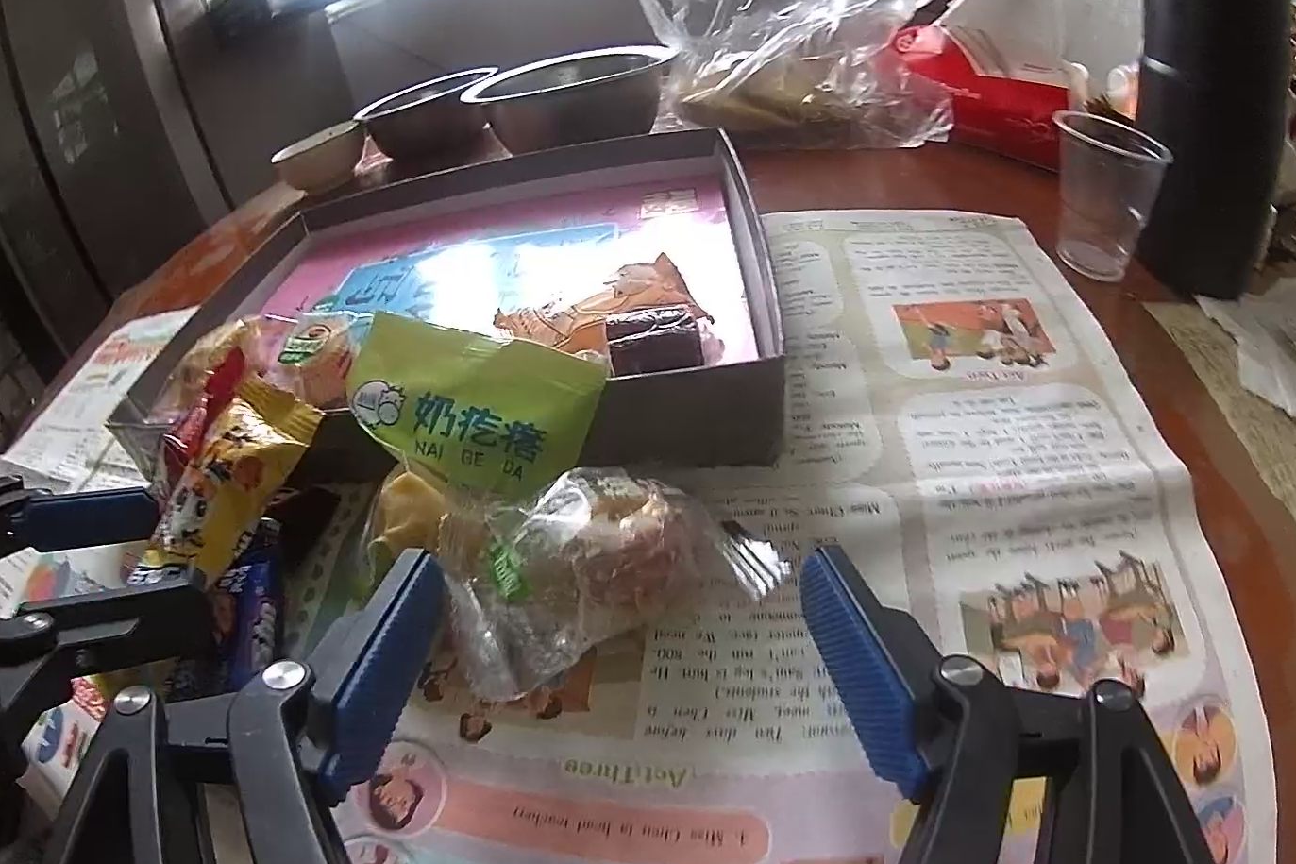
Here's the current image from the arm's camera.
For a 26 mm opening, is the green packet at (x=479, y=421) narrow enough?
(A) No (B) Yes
(A)
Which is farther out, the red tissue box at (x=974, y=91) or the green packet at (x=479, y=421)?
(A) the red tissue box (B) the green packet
(A)
